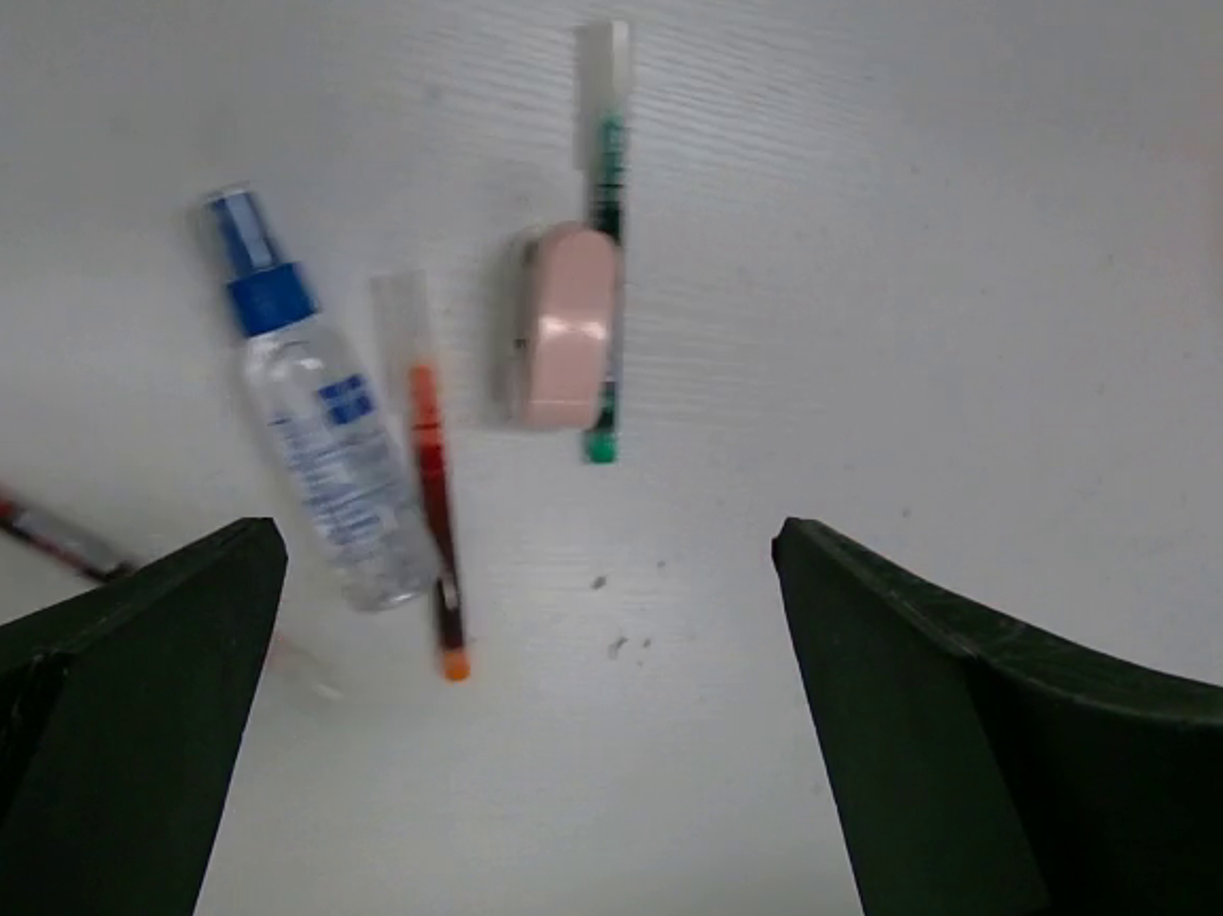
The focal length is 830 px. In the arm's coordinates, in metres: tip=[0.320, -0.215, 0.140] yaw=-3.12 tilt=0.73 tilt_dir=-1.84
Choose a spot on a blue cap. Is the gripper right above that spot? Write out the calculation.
Blue cap: pixel (270, 295)
Spot straight below the gripper: (445, 420)
Gap right in the picture ≈ -0.050 m
Gap up in the picture ≈ 0.041 m
Picture right, in the arm's axes = (cos(yaw), sin(yaw)) = (cos(-3.12), sin(-3.12)) = (-1.000, -0.022)
Picture up, in the arm's axes = (-sin(yaw), cos(yaw)) = (0.022, -1.000)
Move = gap right × picture right + gap up × picture up = -0.050 × (-1.000, -0.022) + 0.041 × (0.022, -1.000) = (0.051, -0.040) m
Goal = tip + move = (0.320, -0.215) + (0.051, -0.040) = (0.371, -0.255) m
Length of the move = √(0.051² + (-0.040)²) = 0.065 m
Lined up (within 0.02 m)? 0.065 ≥ 0.02, so no
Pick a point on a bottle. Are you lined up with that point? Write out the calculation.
Bottle: pixel (312, 395)
Spot straight below the gripper: (445, 420)
Gap right in the picture ≈ -0.041 m
Gap up in the picture ≈ 0.012 m
Picture right, in the arm's axes = (cos(yaw), sin(yaw)) = (cos(-3.12), sin(-3.12)) = (-1.000, -0.022)
Picture up, in the arm's axes = (-sin(yaw), cos(yaw)) = (0.022, -1.000)
Move = gap right × picture right + gap up × picture up = -0.041 × (-1.000, -0.022) + 0.012 × (0.022, -1.000) = (0.041, -0.011) m
Goal = tip + move = (0.320, -0.215) + (0.041, -0.011) = (0.361, -0.226) m
Length of the move = √(0.041² + (-0.011)²) = 0.042 m
Lined up (within 0.02 m)? 0.042 ≥ 0.02, so no
